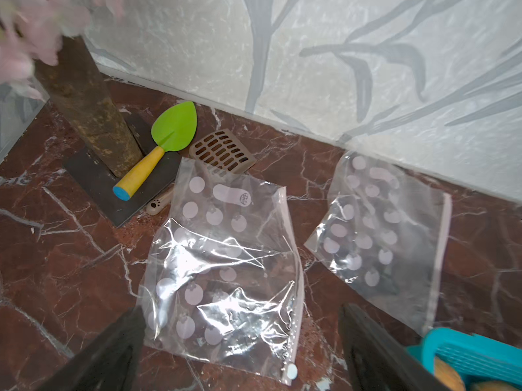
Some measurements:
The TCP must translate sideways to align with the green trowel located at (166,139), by 13.0 centimetres to the left.
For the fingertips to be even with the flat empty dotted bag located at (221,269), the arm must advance 17.8 centimetres.
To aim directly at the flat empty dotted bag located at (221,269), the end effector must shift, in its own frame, down.
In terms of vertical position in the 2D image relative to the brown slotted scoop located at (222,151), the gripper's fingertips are further down.
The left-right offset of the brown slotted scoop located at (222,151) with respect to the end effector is 3.2 centimetres to the left.
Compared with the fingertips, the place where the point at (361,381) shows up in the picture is lower.
